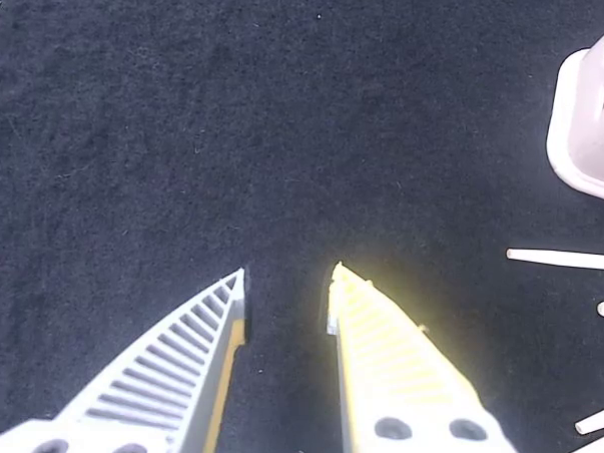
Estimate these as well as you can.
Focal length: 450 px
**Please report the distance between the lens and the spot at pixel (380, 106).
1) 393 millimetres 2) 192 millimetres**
2) 192 millimetres

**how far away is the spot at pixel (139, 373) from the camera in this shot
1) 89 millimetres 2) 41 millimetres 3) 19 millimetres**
1) 89 millimetres

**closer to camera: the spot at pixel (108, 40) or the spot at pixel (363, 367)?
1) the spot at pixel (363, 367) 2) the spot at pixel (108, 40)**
1) the spot at pixel (363, 367)

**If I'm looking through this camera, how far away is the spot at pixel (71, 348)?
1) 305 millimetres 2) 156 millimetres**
2) 156 millimetres

